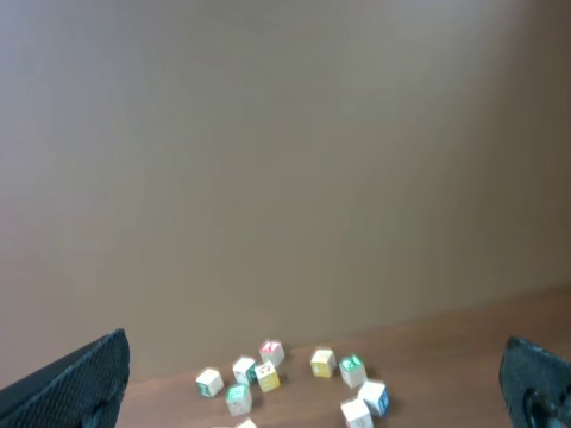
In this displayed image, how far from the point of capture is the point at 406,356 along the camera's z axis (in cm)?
60.6

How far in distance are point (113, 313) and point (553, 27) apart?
89.1 centimetres

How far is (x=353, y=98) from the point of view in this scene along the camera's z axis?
0.61 m

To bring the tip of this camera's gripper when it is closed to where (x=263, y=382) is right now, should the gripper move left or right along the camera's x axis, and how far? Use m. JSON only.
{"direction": "left", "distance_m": 0.041}

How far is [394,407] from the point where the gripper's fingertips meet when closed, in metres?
0.50

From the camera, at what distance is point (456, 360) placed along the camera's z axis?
563mm

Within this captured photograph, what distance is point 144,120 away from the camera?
64.0 centimetres

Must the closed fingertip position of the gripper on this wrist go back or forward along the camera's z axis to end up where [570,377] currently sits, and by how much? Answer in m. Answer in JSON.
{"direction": "back", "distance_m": 0.027}

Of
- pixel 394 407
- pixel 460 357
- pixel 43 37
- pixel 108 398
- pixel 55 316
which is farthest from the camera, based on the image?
pixel 55 316

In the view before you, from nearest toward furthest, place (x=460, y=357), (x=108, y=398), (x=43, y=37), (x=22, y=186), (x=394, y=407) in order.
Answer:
1. (x=108, y=398)
2. (x=394, y=407)
3. (x=460, y=357)
4. (x=43, y=37)
5. (x=22, y=186)

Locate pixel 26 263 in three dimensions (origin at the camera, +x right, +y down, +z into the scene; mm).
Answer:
(-457, 88, 718)

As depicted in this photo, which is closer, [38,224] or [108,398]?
[108,398]

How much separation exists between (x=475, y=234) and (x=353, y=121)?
28.9 centimetres

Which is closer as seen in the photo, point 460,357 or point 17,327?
point 460,357

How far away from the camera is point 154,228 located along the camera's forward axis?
686mm

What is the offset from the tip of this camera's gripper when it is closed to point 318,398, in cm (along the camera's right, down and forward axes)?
(4.3, 24.2, 48.0)

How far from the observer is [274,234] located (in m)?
0.67

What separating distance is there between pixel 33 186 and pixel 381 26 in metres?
0.63

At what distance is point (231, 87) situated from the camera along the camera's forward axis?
2.030 ft

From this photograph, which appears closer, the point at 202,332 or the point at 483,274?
the point at 483,274

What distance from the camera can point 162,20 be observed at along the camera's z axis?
0.60 metres

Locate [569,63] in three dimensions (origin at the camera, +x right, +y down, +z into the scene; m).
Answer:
(0.452, -0.240, 0.575)

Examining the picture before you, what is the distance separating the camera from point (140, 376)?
76.7 cm

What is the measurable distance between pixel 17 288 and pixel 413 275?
28.21 inches

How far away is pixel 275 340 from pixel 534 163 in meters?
0.55

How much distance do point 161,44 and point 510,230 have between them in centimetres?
65.4

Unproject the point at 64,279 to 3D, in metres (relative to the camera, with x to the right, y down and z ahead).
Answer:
(-0.394, 0.119, 0.723)
